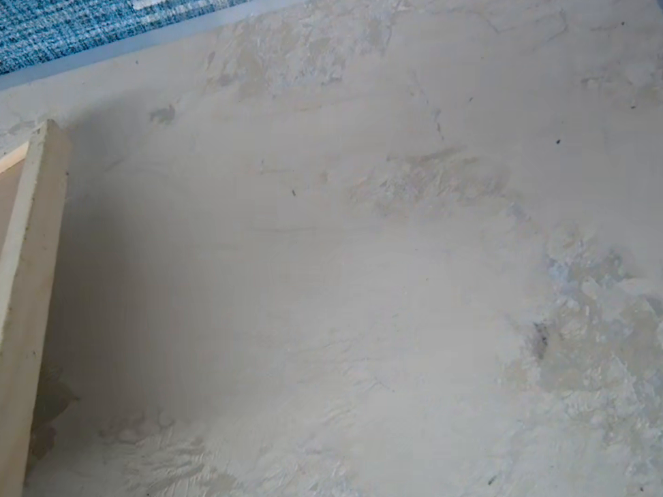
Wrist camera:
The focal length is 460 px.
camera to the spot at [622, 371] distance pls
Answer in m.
Depth: 0.278 m.
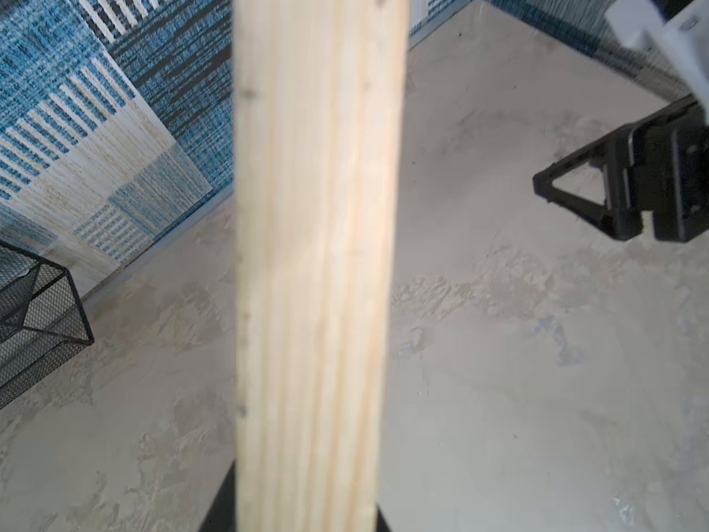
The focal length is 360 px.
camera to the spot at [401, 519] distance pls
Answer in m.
Depth: 0.403 m.
